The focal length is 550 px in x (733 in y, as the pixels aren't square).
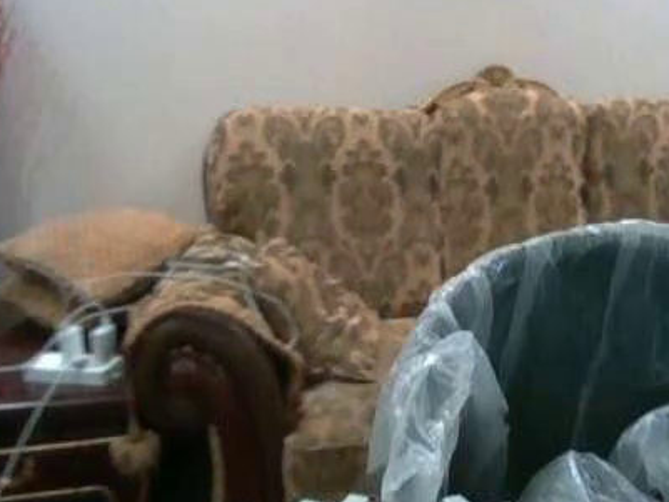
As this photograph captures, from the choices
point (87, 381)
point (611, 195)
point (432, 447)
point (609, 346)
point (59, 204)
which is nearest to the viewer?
point (432, 447)

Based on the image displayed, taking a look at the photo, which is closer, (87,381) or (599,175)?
(87,381)

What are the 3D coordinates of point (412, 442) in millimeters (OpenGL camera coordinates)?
(27, -49, -182)

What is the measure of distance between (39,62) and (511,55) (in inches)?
67.15

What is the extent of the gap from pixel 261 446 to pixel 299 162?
771 millimetres

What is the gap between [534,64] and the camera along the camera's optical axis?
2.116 meters

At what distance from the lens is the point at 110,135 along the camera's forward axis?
2026 mm

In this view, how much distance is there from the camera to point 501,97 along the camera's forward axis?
1874 mm

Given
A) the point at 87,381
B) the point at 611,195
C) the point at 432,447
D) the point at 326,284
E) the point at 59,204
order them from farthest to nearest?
the point at 59,204 > the point at 611,195 > the point at 326,284 > the point at 87,381 > the point at 432,447

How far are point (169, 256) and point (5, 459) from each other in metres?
0.594

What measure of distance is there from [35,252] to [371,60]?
3.983 feet

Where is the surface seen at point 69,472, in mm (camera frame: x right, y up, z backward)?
(-630, -397, -1299)

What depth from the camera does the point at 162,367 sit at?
1.196m

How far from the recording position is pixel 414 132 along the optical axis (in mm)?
1839

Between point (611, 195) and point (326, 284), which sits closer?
point (326, 284)

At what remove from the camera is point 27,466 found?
1.292 m

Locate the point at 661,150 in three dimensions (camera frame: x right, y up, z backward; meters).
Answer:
(1.149, 0.265, -1.855)

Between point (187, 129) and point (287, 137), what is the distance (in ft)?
1.532

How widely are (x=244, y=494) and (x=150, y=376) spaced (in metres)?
0.297

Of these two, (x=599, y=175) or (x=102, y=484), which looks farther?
(x=599, y=175)

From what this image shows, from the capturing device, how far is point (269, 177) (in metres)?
1.767

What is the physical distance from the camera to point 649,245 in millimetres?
244

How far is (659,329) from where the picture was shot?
246 millimetres
